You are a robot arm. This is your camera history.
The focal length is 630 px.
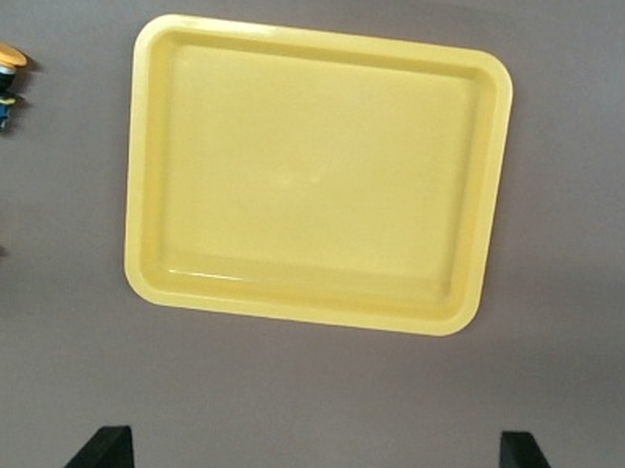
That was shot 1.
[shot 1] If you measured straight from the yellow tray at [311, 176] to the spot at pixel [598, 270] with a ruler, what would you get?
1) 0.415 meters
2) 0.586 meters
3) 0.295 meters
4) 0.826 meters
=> 3)
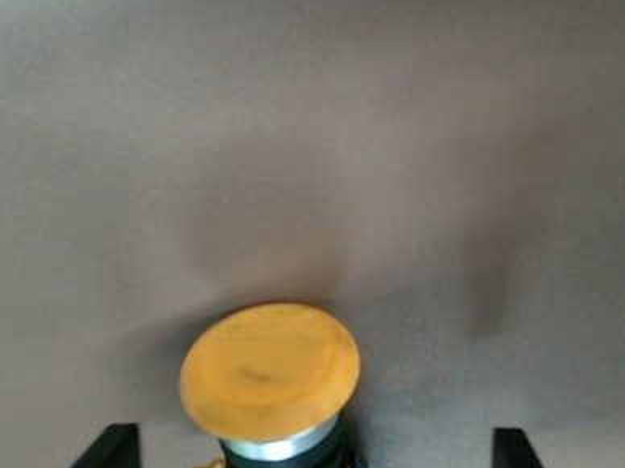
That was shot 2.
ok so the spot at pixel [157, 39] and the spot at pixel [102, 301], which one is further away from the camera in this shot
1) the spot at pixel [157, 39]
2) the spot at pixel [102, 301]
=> 2)
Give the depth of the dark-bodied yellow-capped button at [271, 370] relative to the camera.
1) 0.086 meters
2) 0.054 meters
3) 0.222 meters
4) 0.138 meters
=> 4)
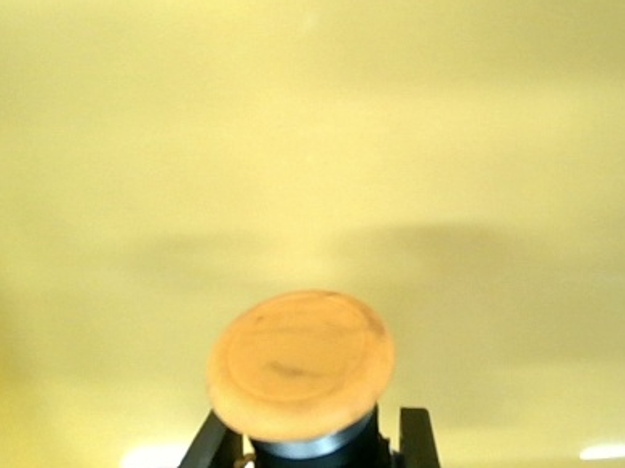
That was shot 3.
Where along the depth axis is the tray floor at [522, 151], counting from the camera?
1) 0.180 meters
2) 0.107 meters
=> 1)
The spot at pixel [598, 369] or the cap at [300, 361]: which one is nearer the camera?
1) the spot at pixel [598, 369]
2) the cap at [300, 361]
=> 2)
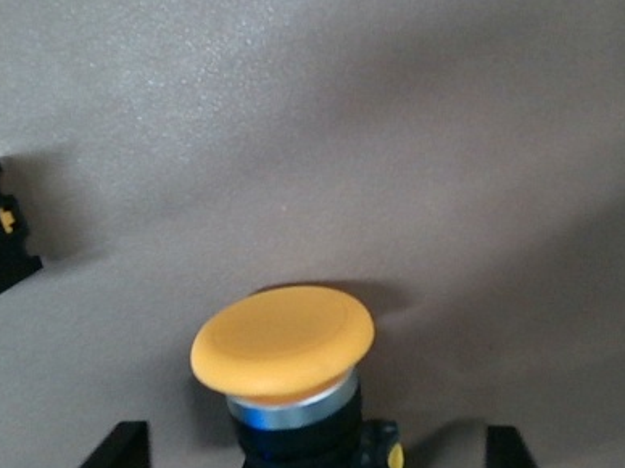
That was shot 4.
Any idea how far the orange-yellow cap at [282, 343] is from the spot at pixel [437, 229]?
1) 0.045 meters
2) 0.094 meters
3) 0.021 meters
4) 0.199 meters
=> 1)
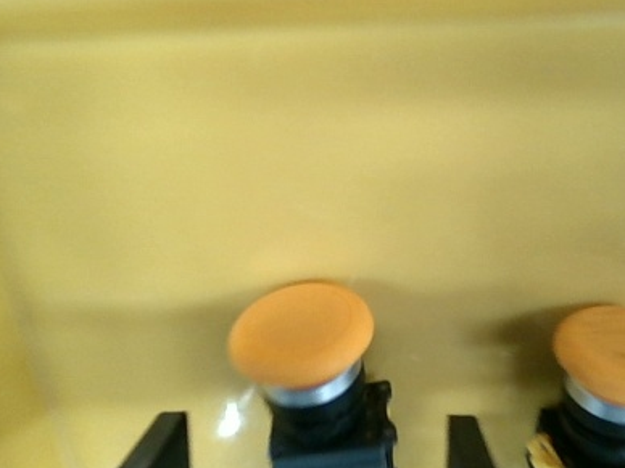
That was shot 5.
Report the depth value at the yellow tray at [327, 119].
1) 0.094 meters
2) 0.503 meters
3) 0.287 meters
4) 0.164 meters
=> 4)
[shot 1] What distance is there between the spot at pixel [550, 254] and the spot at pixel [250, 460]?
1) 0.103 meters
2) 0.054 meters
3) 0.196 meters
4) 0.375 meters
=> 4)
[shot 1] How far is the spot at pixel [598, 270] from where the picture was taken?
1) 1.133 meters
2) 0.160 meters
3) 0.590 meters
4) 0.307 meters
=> 3)
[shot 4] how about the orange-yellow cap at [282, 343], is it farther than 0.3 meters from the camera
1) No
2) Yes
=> 1)
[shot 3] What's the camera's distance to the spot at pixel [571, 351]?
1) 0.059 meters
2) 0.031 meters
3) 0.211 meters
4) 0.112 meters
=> 3)
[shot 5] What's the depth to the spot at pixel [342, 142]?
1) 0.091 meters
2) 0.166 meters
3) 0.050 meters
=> 2)
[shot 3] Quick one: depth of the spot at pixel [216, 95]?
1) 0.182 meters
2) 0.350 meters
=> 1)
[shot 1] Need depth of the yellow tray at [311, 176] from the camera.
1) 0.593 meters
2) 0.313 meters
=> 1)
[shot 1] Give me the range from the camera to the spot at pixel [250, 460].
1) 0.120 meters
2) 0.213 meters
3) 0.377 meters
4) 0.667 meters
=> 4)
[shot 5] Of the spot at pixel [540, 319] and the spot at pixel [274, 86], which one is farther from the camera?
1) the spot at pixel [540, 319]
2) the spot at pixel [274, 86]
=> 1)
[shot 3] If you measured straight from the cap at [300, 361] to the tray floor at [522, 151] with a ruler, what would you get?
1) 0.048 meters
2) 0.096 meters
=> 2)
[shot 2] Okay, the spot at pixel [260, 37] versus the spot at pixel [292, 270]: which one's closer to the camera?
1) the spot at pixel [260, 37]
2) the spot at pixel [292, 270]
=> 1)
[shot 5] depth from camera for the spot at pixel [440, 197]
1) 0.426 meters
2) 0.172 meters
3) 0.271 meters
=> 2)
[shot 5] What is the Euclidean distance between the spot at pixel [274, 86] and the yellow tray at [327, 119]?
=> 0.016 meters
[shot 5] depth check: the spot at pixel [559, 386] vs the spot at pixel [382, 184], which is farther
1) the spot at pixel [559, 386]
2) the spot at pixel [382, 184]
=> 1)
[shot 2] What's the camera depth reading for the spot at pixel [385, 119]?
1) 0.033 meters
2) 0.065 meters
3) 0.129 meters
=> 3)
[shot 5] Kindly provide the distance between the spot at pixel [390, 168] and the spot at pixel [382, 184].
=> 0.005 meters
